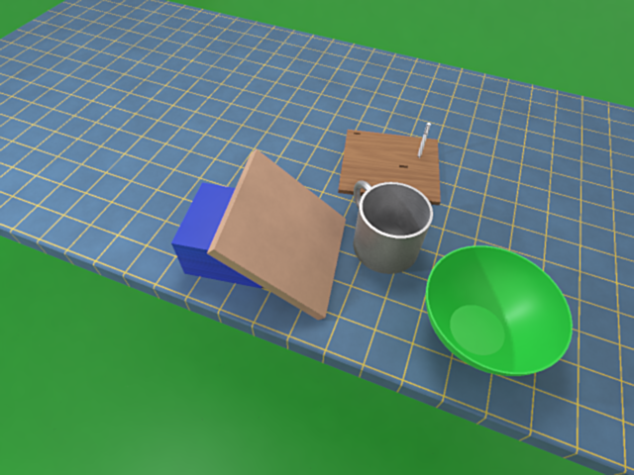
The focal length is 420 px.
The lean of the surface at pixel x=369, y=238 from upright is 0°.
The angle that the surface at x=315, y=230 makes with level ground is 41°.
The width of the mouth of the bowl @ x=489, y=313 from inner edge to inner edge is 0.153 m.
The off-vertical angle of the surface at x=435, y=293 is 33°.
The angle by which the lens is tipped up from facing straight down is 37°.
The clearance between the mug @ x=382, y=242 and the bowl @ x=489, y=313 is 0.037 m.
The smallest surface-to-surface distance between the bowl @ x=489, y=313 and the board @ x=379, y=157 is 0.138 m.
